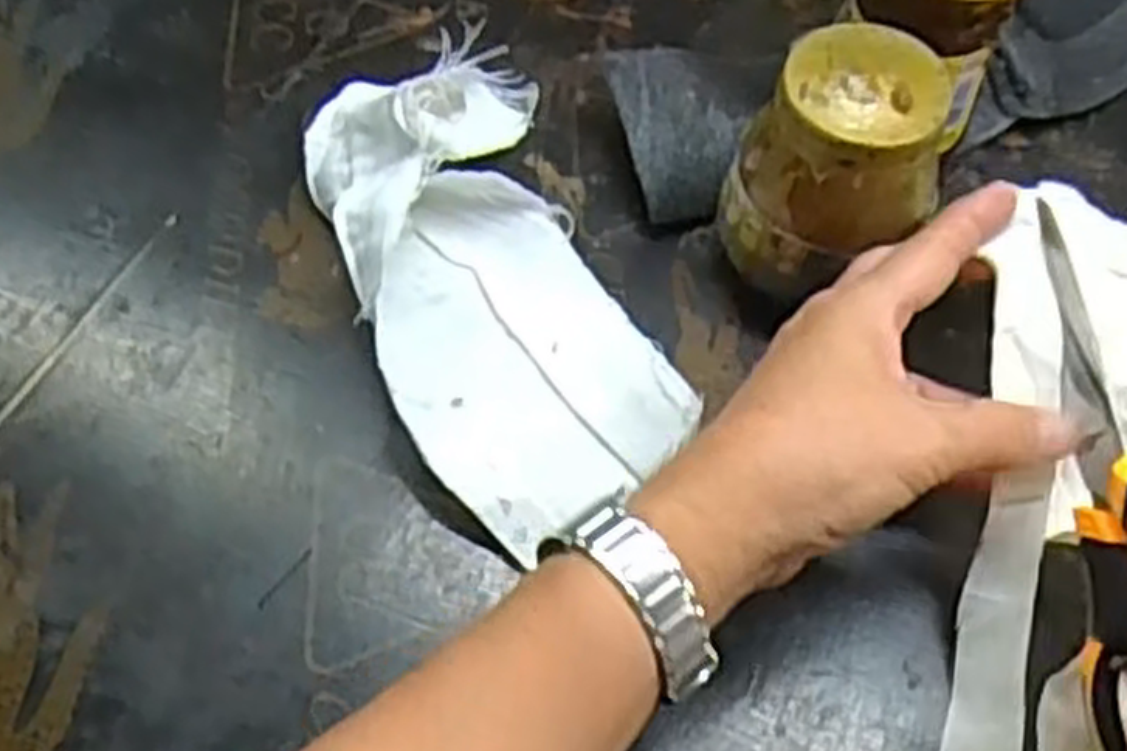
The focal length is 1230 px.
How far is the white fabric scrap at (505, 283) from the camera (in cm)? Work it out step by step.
Edges: (348, 83), (574, 523)
True size ~ 17.8 cm
Apparent size = sqrt((574 - 348)**2 + (523 - 83)**2) = 495 px
Depth = focal length * true size / apparent size = 1230 * 17.8 / 495 = 44.2 cm
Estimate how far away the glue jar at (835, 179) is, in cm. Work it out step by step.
Edges: (813, 30), (813, 292)
True size ~ 9.2 cm
Apparent size = 292 - 30 = 262 px
Depth = focal length * true size / apparent size = 1230 * 9.2 / 262 = 43.2 cm
